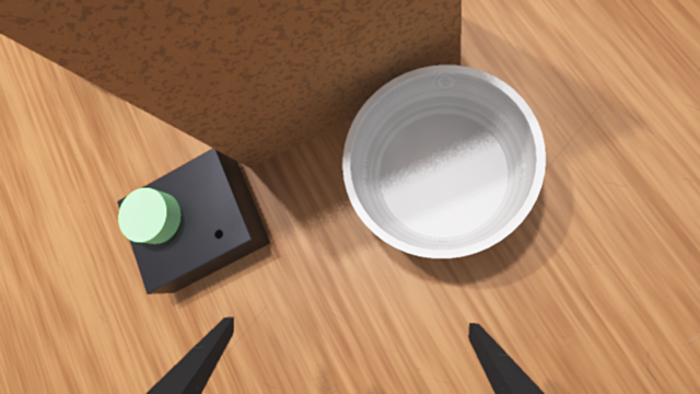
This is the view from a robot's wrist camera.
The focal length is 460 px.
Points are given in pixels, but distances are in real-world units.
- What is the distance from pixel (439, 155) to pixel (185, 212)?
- Approx. 13 centimetres
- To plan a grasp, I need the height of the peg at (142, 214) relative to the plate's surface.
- Approx. 1 centimetre
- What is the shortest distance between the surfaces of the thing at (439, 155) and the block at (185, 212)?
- Approx. 5 centimetres
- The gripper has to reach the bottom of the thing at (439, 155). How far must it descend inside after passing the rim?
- Approx. 3 centimetres
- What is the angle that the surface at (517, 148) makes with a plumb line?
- Approx. 20 deg
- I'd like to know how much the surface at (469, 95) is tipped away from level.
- Approx. 75 deg
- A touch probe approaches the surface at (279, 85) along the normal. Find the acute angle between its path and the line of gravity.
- Approx. 90 deg
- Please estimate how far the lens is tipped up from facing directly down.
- Approx. 17 deg
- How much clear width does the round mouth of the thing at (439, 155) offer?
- Approx. 8 centimetres
